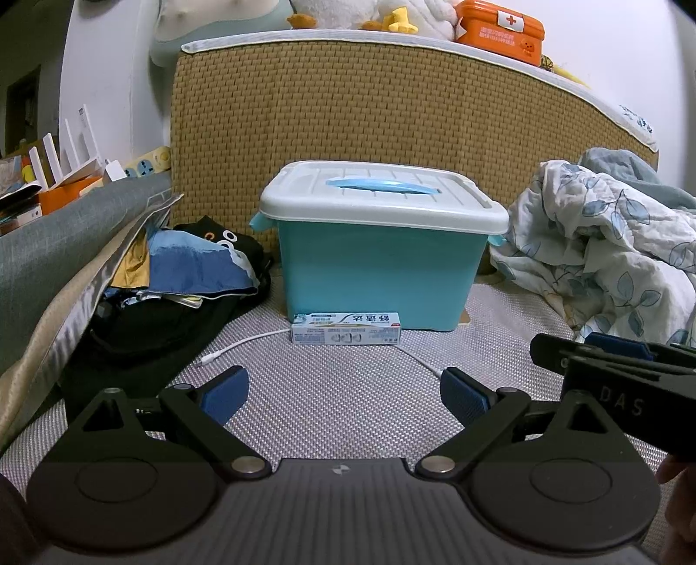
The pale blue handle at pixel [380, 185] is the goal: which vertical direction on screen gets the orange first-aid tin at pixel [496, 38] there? down
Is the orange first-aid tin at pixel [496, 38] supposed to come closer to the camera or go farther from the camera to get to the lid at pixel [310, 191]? closer
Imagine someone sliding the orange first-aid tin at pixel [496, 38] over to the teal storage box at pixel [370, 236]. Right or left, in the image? left
